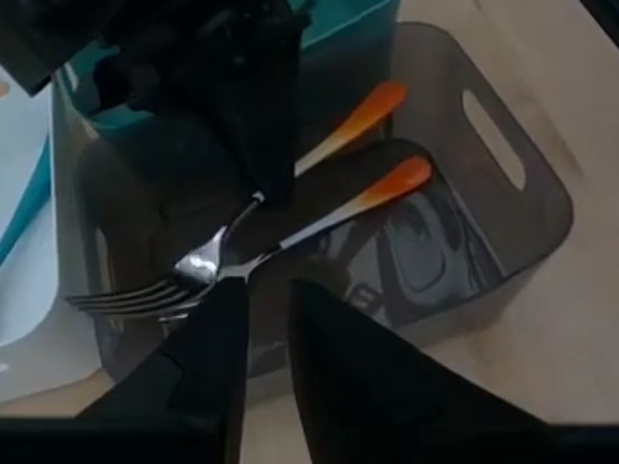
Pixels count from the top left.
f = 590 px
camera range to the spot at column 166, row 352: 0.073 m
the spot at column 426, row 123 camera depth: 0.340 m
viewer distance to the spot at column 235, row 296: 0.095 m
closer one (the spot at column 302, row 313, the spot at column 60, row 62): the spot at column 302, row 313
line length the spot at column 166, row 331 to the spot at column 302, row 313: 0.235 m
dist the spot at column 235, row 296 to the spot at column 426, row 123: 0.267 m
